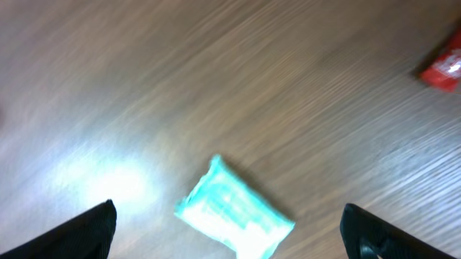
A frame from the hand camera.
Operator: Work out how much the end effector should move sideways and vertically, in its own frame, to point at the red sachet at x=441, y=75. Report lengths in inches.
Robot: Right: 8.6 inches, up: 0.9 inches.
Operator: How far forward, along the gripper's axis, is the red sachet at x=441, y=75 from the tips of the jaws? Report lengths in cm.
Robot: 17.1 centimeters.
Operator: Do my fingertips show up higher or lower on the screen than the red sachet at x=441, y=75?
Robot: Lower.
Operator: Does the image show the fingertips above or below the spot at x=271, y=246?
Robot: Above.
